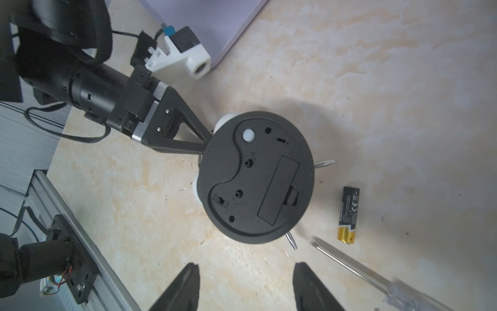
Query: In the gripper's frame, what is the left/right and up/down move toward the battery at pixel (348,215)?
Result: 3.7 in to the right, 0.9 in down
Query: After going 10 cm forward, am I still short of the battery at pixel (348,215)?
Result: No
